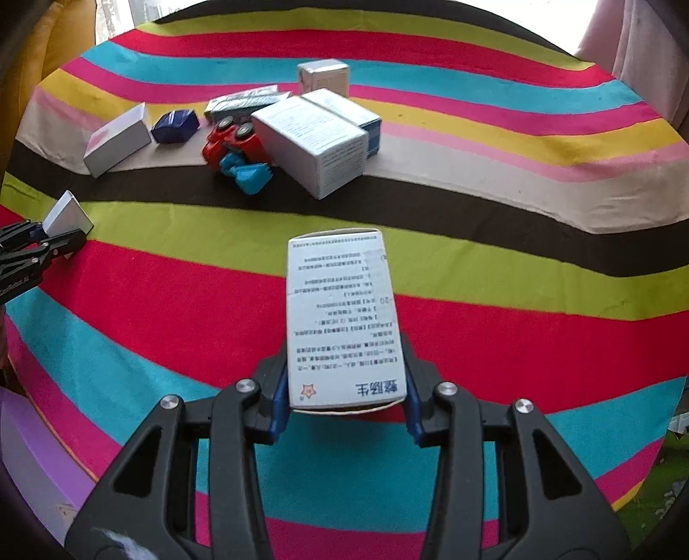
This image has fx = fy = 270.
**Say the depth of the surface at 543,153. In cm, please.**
Roughly 19.9 centimetres.

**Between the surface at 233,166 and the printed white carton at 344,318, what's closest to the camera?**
The closer one is the printed white carton at 344,318.

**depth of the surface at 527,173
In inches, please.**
Its depth is about 7.2 inches.

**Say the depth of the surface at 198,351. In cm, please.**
Its depth is about 11.9 centimetres.

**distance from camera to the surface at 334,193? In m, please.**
Close to 0.164 metres.

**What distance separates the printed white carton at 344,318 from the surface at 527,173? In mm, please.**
Close to 212 millimetres.

